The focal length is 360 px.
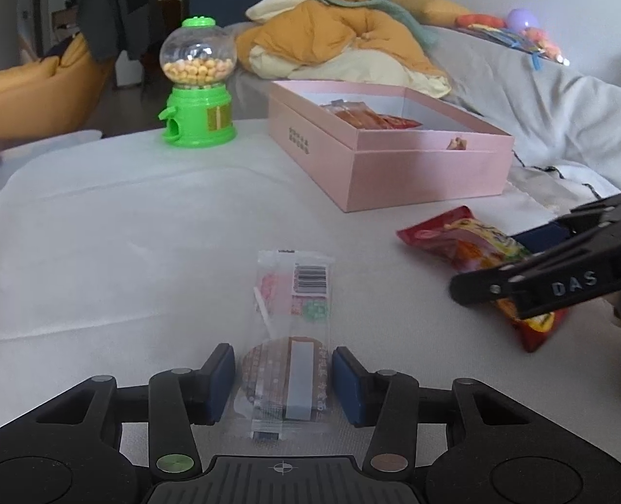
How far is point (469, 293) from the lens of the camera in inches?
7.50

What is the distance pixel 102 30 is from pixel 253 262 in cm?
143.3

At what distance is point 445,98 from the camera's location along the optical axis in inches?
44.38

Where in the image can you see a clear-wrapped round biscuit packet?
[288, 338]

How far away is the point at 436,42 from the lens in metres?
1.107

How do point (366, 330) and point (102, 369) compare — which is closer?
point (102, 369)

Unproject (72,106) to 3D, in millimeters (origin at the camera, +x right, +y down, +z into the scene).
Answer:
(-1022, -659, 1250)

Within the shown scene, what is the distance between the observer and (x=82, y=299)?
17.8cm

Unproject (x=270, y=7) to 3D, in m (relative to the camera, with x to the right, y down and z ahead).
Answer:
(-0.132, -0.955, 1.175)

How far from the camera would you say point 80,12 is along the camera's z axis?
96.4 cm

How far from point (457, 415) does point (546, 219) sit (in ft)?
1.085

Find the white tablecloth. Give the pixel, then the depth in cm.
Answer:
[110,241], 22.5 cm

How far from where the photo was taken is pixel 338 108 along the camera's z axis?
32.0cm

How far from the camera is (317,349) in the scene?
0.517 ft

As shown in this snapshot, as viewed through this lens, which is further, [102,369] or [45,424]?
[102,369]

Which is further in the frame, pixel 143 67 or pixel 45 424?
pixel 143 67

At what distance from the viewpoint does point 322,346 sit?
0.535ft

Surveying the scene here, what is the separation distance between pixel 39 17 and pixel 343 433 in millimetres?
5955

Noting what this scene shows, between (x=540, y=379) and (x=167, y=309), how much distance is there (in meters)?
0.207
